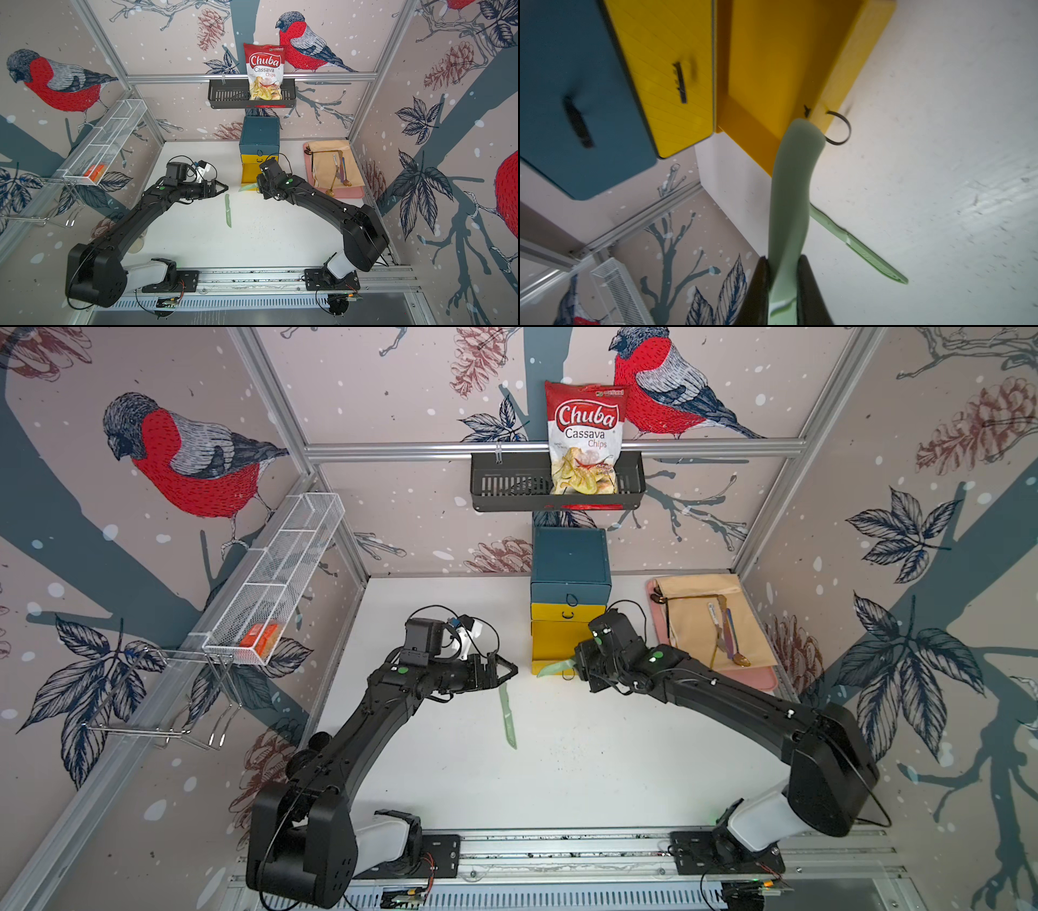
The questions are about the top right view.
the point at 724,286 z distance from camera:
62 cm
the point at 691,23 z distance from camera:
14 cm
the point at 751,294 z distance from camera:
6 cm
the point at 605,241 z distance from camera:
59 cm
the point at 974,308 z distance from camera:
19 cm
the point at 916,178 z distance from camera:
18 cm
